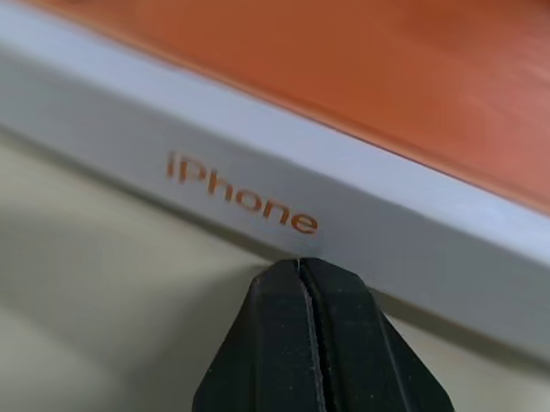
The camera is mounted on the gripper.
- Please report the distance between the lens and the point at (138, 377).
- 8.5 cm
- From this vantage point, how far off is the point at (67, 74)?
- 7.9 cm
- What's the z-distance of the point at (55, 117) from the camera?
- 8.7 cm
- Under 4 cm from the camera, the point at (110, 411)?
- no
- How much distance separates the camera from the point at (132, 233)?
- 10.2 cm
